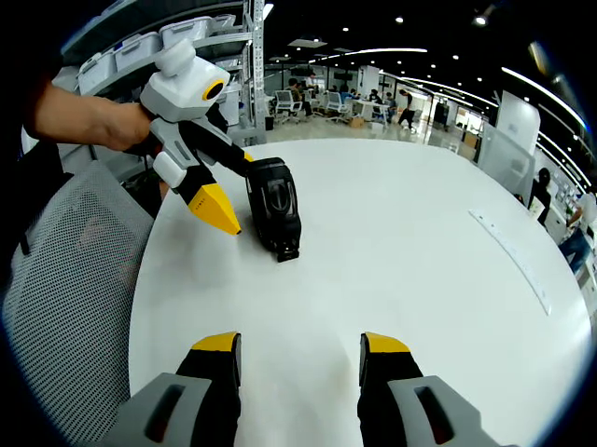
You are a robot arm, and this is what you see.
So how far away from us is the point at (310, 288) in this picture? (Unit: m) Depth: 0.184 m.
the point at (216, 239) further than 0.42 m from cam no
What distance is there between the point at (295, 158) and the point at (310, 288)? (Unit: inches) It comes to 12.6 in.
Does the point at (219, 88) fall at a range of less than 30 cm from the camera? yes
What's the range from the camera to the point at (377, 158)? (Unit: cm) Depth: 44.4 cm.
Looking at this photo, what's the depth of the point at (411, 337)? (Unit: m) It's about 0.143 m away.
